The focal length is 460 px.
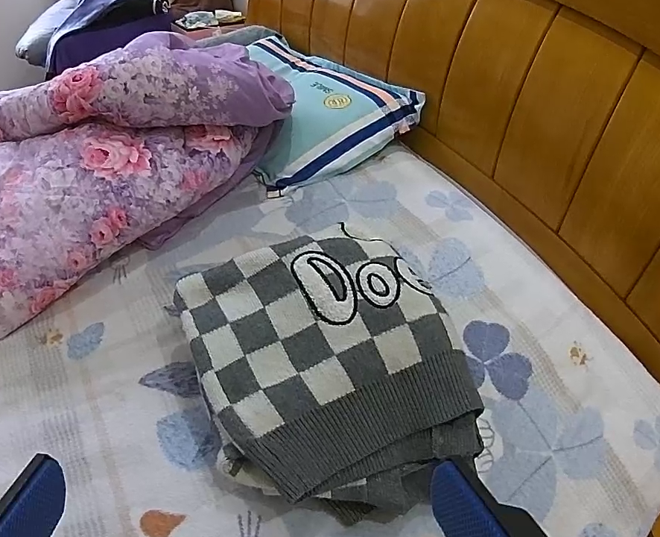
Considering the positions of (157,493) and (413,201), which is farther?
(413,201)

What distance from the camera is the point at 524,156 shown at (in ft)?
2.65

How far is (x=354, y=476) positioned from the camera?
0.46 metres

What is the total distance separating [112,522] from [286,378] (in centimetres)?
27.0

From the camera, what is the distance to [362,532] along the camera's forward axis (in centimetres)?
46.8

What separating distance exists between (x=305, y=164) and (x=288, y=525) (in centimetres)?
68.4

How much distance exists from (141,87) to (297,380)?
0.55 meters

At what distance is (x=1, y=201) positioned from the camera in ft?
2.08

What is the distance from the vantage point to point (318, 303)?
0.54 meters

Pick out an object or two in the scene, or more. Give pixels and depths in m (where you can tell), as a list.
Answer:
- checkered sweater [324, 368]: 0.501 m
- bed sheet [72, 520]

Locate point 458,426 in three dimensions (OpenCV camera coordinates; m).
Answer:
(0.150, 0.172, 0.484)

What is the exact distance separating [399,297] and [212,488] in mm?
317

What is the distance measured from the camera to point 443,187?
3.148 ft

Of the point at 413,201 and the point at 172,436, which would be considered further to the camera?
the point at 413,201

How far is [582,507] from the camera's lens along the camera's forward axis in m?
0.50

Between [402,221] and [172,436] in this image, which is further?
[402,221]

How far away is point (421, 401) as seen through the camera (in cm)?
49.5

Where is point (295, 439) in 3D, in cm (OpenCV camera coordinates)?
(-3.3, 17.8, 45.7)
